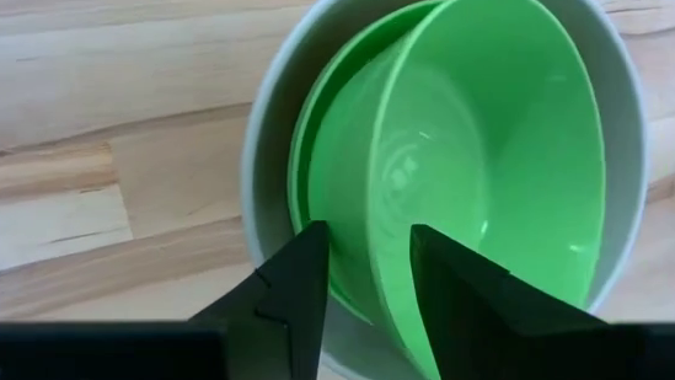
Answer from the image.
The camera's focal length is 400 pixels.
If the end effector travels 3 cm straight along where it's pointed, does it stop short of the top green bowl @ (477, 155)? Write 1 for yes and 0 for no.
1
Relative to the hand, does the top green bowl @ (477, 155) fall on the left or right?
right
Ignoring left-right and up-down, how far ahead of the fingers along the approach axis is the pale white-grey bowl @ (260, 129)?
about 1.3 cm
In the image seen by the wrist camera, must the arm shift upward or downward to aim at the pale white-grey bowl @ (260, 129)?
up
